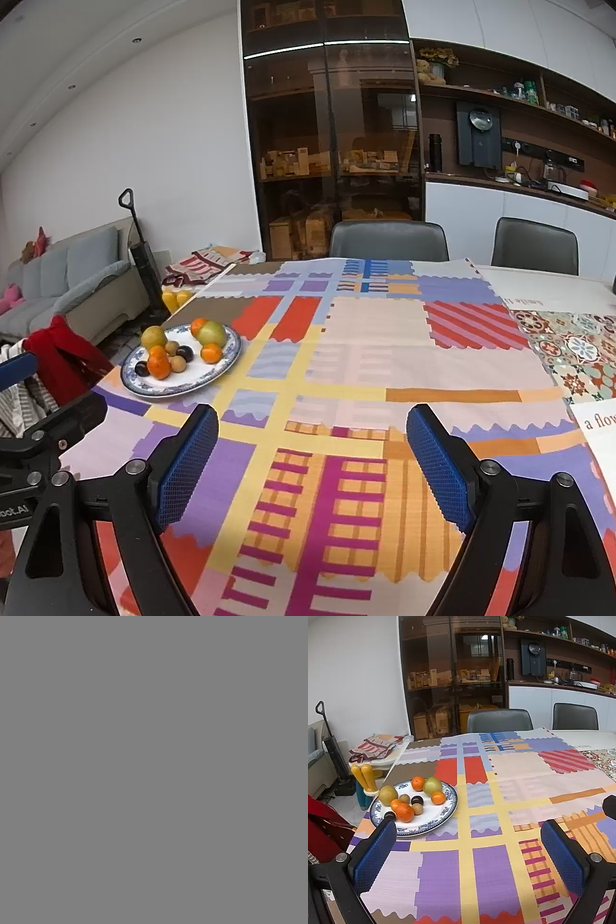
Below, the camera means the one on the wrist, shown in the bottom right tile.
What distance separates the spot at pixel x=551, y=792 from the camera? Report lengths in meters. 0.407 meters.
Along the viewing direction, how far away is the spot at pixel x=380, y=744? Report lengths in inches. 59.8 inches.
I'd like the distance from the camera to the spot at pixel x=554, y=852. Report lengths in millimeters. 84 millimeters.
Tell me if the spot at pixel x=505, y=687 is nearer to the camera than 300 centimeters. Yes.
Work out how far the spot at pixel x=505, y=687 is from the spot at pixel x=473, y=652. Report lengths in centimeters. 47.4 centimeters.
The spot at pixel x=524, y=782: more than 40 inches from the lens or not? No.
